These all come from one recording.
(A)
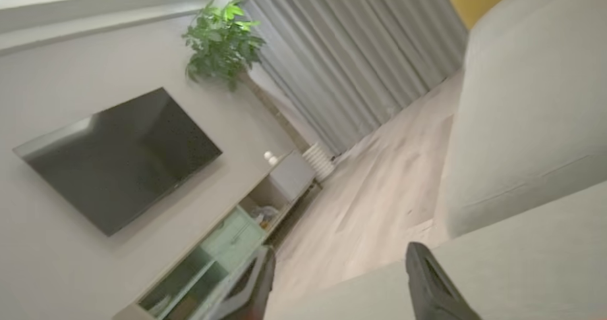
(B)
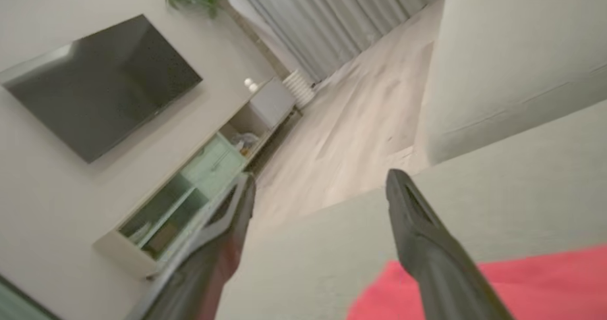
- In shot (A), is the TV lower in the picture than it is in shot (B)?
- yes
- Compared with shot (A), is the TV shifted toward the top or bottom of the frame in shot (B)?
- top
